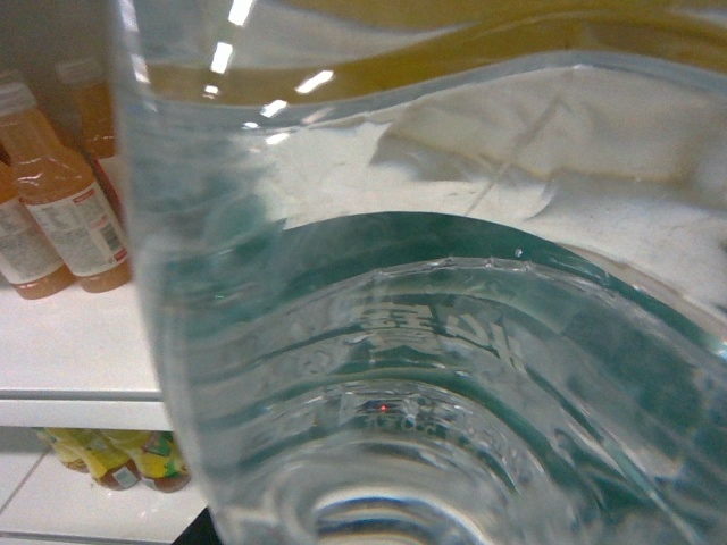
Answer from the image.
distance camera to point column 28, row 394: 38.4 centimeters
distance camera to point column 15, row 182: 40.3 centimeters
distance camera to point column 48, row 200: 40.1 centimeters
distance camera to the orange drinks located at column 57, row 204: 40.4 centimeters
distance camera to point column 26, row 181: 39.9 centimeters
